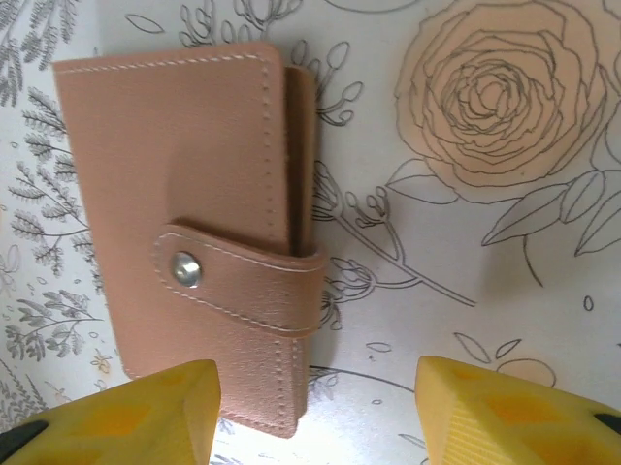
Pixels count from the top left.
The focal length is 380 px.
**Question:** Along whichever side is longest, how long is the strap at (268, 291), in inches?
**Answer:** 1.8

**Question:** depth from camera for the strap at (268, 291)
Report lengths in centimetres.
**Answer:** 9.1

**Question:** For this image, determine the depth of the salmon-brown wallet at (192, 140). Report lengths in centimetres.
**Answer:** 8.8

